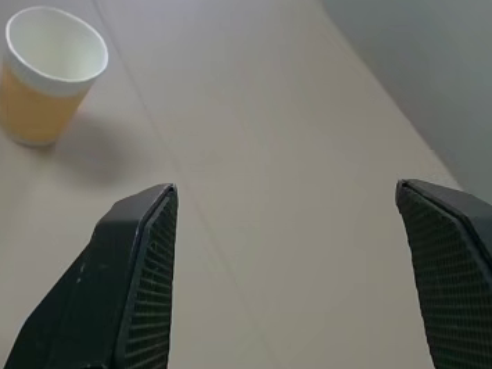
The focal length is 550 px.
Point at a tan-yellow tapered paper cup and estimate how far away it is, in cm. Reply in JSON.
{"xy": [56, 54], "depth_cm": 40.8}
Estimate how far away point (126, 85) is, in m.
0.520
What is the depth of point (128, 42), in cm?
56.7
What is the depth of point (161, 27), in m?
0.615
